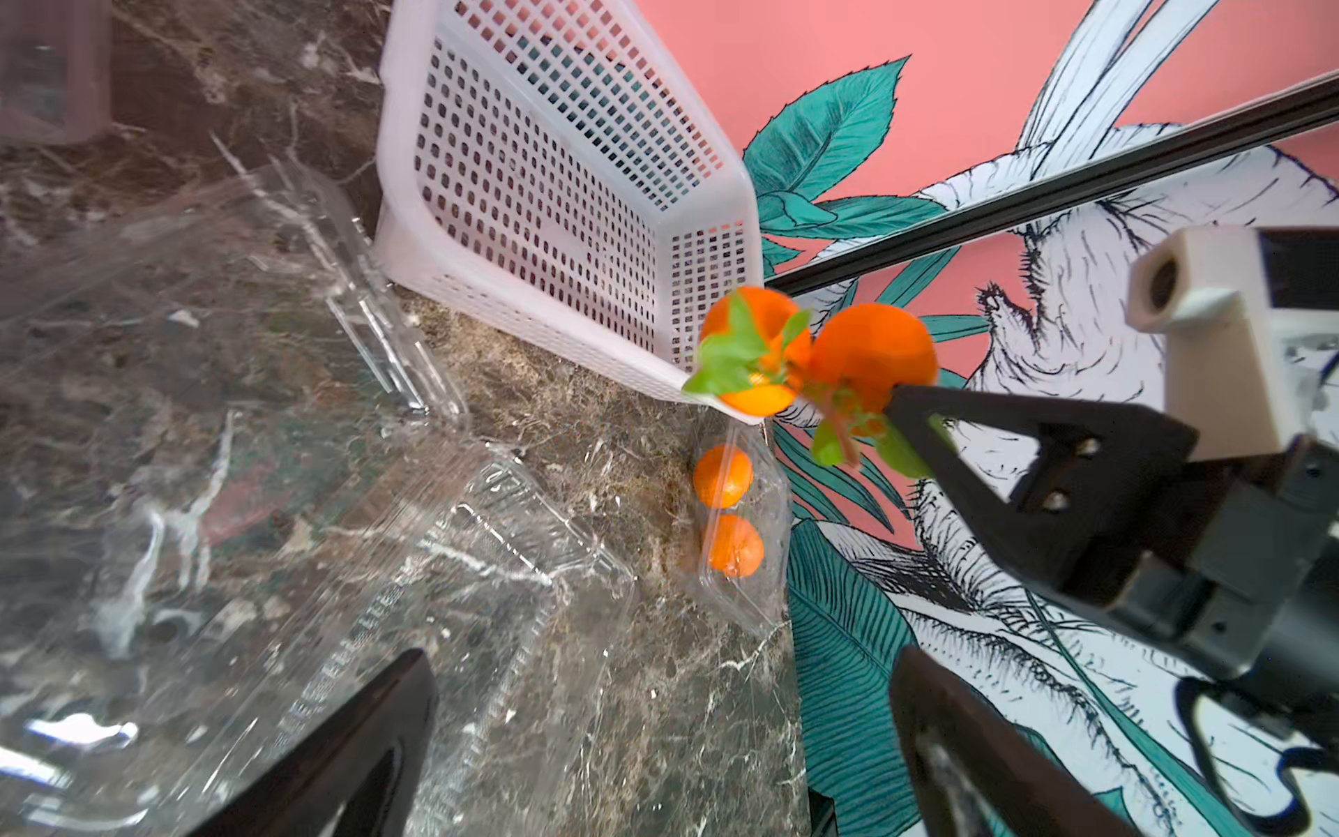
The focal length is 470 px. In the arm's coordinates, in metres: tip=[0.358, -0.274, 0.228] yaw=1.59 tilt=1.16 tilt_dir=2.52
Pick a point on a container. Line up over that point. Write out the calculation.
Container: pixel (262, 518)
Spot straight below the gripper: (278, 630)
Error right in the image ≈ -0.017 m
Error up in the image ≈ 0.044 m
Image right, in the arm's axes = (cos(yaw), sin(yaw)) = (cos(1.59), sin(1.59)) = (-0.019, 1.000)
Image up, in the arm's axes = (-sin(yaw), cos(yaw)) = (-1.000, -0.019)
Move = error right · image right + error up · image up = -0.017 · (-0.019, 1.000) + 0.044 · (-1.000, -0.019) = (-0.044, -0.018) m
Goal = tip + move = (0.358, -0.274) + (-0.044, -0.018) = (0.314, -0.292) m
Distance to move = √((-0.044)² + (-0.018)²) = 0.048 m
Already lined up (within 0.02 m)? 0.048 ≥ 0.02, so no
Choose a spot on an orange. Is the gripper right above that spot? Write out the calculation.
Orange: pixel (722, 475)
Spot straight below the gripper: (278, 630)
Error right in the image ≈ 0.305 m
Error up in the image ≈ 0.113 m
Image right, in the arm's axes = (cos(yaw), sin(yaw)) = (cos(1.59), sin(1.59)) = (-0.019, 1.000)
Image up, in the arm's axes = (-sin(yaw), cos(yaw)) = (-1.000, -0.019)
Move = error right · image right + error up · image up = 0.305 · (-0.019, 1.000) + 0.113 · (-1.000, -0.019) = (-0.119, 0.303) m
Goal = tip + move = (0.358, -0.274) + (-0.119, 0.303) = (0.239, 0.029) m
Distance to move = √((-0.119)² + 0.303²) = 0.326 m
Lined up (within 0.02 m)? 0.326 ≥ 0.02, so no
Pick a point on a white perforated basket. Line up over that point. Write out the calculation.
White perforated basket: pixel (569, 213)
Spot straight below the gripper: (278, 630)
Error right in the image ≈ 0.132 m
Error up in the image ≈ 0.301 m
Image right, in the arm's axes = (cos(yaw), sin(yaw)) = (cos(1.59), sin(1.59)) = (-0.019, 1.000)
Image up, in the arm's axes = (-sin(yaw), cos(yaw)) = (-1.000, -0.019)
Move = error right · image right + error up · image up = 0.132 · (-0.019, 1.000) + 0.301 · (-1.000, -0.019) = (-0.304, 0.126) m
Goal = tip + move = (0.358, -0.274) + (-0.304, 0.126) = (0.054, -0.148) m
Distance to move = √((-0.304)² + 0.126²) = 0.329 m
Already lined up (within 0.02 m)? 0.329 ≥ 0.02, so no
